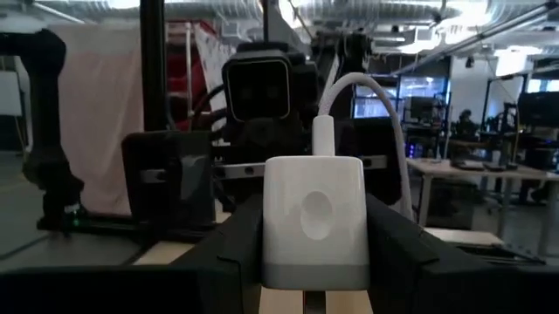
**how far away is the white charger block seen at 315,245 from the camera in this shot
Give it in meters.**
Approx. 0.080 m

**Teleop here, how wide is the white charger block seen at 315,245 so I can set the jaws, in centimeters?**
Approx. 3.0 cm

